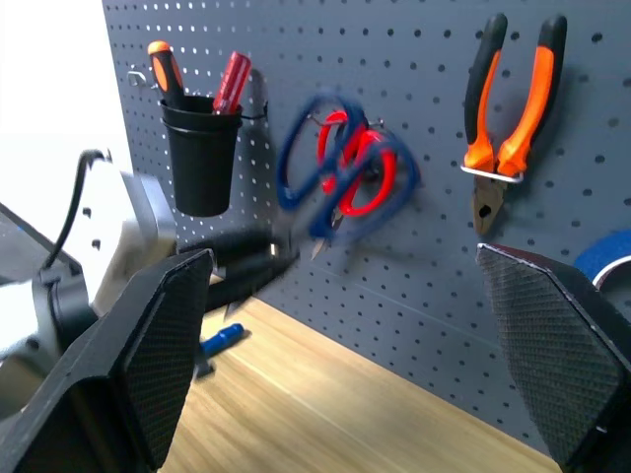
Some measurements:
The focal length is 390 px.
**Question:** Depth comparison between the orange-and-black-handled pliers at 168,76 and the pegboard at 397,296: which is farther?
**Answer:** The pegboard

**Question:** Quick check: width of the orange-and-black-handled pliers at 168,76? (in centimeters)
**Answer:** About 2.5 cm

